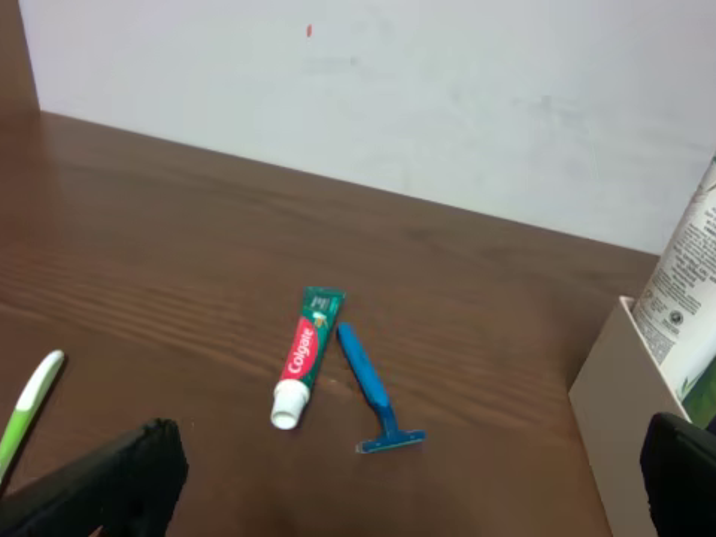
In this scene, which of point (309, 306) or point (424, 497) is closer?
point (424, 497)

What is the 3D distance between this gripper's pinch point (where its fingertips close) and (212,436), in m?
0.222

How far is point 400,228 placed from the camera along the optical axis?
1.763 feet

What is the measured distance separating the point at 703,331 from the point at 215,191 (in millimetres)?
474

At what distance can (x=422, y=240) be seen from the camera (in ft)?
1.710

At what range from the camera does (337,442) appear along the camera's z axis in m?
0.293

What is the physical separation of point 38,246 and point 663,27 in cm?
61.6

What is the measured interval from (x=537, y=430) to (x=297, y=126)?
45.1 cm

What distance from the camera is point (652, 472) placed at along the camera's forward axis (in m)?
0.085

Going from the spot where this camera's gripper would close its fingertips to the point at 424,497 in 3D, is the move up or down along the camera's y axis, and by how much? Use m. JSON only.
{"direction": "down", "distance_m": 0.095}

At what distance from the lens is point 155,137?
659 mm

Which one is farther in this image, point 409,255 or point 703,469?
point 409,255

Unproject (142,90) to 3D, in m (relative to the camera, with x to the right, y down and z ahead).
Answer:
(-0.268, -0.223, 0.631)

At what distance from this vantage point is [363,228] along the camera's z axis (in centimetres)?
52.5

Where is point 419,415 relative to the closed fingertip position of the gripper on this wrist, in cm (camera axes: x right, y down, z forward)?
(3.4, 6.3, 22.4)

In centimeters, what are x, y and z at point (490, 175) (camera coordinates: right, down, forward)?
(16.2, -11.4, 58.0)

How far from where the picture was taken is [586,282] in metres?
0.495

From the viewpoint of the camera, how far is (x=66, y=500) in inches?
2.75

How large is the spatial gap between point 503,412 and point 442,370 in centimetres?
5.3

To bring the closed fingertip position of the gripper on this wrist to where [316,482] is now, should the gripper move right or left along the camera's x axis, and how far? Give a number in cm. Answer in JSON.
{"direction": "left", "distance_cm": 3.0}

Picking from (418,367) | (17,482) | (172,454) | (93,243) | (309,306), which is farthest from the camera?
(93,243)

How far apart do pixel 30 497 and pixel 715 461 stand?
0.101 metres

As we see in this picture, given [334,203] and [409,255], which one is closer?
[409,255]

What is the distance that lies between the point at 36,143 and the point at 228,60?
0.238 meters

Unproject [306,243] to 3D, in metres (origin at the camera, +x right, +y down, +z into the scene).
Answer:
(-0.049, -0.024, 0.485)

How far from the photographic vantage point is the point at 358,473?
0.910ft

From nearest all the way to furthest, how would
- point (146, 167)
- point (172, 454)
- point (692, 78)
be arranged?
point (172, 454) → point (692, 78) → point (146, 167)
